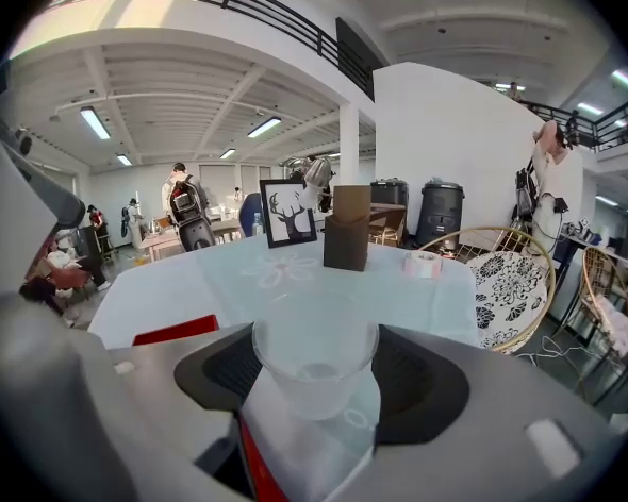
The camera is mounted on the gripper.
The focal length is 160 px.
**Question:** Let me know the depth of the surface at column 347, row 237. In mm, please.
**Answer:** 290mm.

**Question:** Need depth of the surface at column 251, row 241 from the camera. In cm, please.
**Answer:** 50.6cm.

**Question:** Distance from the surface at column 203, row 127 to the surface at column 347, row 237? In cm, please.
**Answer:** 448.2cm.

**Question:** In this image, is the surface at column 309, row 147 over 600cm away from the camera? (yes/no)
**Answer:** No.

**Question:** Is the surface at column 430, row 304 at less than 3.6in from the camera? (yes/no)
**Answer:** No.

